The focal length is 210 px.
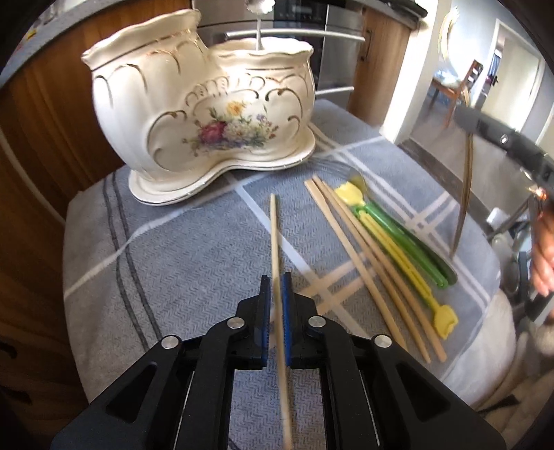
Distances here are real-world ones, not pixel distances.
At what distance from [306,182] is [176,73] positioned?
0.142 metres

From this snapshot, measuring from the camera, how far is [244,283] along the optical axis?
0.144 meters

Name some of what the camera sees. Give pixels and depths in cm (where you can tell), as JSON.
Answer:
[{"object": "silver spoon", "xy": [258, 20]}, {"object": "green utensil", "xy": [409, 242], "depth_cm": 15.9}, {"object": "grey checked cloth", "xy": [172, 249], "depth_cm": 15.5}, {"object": "wooden chopstick", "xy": [275, 242], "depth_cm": 16.0}, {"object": "cream ceramic two-pot utensil holder", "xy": [207, 114], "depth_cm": 12.1}, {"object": "yellow utensil", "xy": [391, 252], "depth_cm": 15.3}]

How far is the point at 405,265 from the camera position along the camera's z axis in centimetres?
14.6

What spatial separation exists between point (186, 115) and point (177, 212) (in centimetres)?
9.1

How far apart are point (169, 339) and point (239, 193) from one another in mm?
143

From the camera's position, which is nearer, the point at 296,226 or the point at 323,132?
the point at 296,226

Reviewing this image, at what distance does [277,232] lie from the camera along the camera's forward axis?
0.549 ft

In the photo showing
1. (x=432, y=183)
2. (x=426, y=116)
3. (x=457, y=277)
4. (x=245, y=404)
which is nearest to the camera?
(x=245, y=404)

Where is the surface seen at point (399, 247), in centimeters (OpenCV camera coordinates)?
(10.3, 1.6, 15.9)

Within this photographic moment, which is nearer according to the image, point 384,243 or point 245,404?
point 245,404

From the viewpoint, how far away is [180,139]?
0.397ft

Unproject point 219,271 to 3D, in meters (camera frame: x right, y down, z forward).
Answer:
(-0.042, 0.031, 0.148)

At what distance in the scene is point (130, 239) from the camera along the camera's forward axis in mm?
156

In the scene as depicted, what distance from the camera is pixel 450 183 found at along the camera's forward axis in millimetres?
998

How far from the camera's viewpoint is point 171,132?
112 mm

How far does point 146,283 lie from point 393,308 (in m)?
0.187

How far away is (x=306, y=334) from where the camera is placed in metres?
0.073
